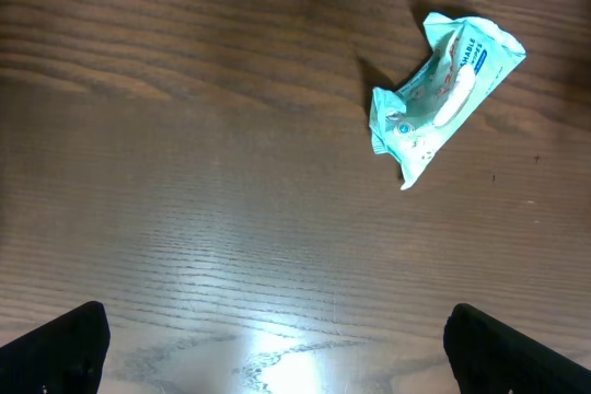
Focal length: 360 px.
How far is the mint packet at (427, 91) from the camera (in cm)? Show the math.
True size ≈ 11.3 cm
Edges: (375, 151), (490, 21)
Apparent size = √((490 - 375)² + (151 - 21)²) = 174 px
Distance from the camera = focal length · true size / apparent size = 360 · 11.3 / 174 = 23.4 cm
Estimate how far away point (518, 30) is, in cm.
26.9
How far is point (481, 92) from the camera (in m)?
0.235
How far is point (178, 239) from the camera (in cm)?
27.9
